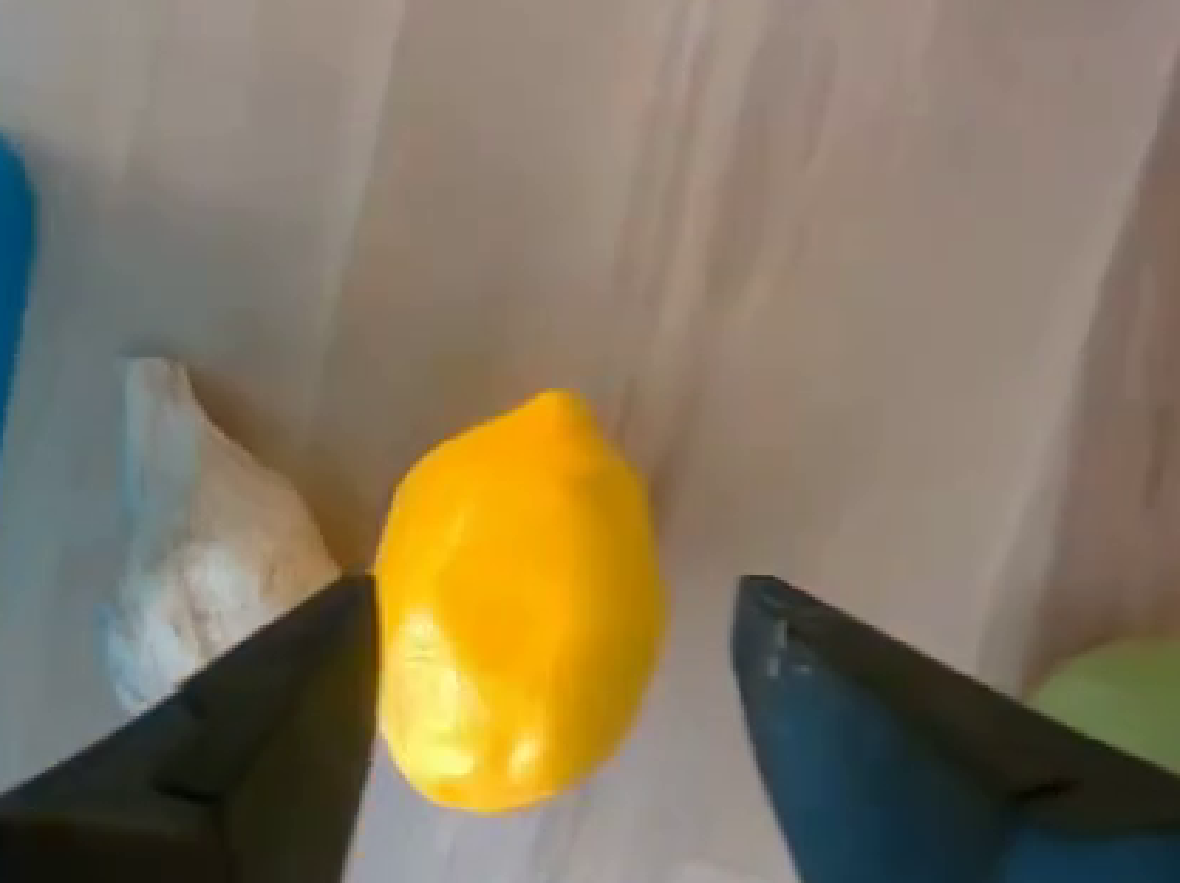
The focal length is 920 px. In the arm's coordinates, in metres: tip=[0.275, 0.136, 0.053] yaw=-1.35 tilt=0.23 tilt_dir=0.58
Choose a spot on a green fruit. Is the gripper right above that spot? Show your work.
Green fruit: pixel (1141, 694)
Going straight down, the gripper lands at: (568, 575)
Offset right in the picture ≈ 0.096 m
Offset up in the picture ≈ -0.025 m
Picture right, in the arm's axes = (cos(yaw), sin(yaw)) = (cos(-1.35), sin(-1.35)) = (0.219, -0.976)
Picture up, in the arm's axes = (-sin(yaw), cos(yaw)) = (0.976, 0.219)
Move = offset right * picture right + offset up * picture up = 0.096 * (0.219, -0.976) + (-0.025) * (0.976, 0.219) = (-0.003, -0.099) m
Goal = tip + move = (0.275, 0.136) + (-0.003, -0.099) = (0.272, 0.037) m
Distance to move = sqrt((-0.003)^2 + (-0.099)^2) = 0.099 m
Lined up (within 0.02 m)? 0.099 >= 0.02, so no
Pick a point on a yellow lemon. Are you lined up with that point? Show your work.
Yellow lemon: pixel (519, 570)
Going straight down, the gripper lands at: (568, 575)
Offset right in the picture ≈ -0.007 m
Offset up in the picture ≈ 0.001 m
Picture right, in the arm's axes = (cos(yaw), sin(yaw)) = (cos(-1.35), sin(-1.35)) = (0.219, -0.976)
Picture up, in the arm's axes = (-sin(yaw), cos(yaw)) = (0.976, 0.219)
Move = offset right * picture right + offset up * picture up = -0.007 * (0.219, -0.976) + 0.001 * (0.976, 0.219) = (-0.001, 0.007) m
Goal = tip + move = (0.275, 0.136) + (-0.001, 0.007) = (0.274, 0.143) m
Distance to move = sqrt((-0.001)^2 + 0.007^2) = 0.007 m
Lined up (within 0.02 m)? 0.007 < 0.02, so yes
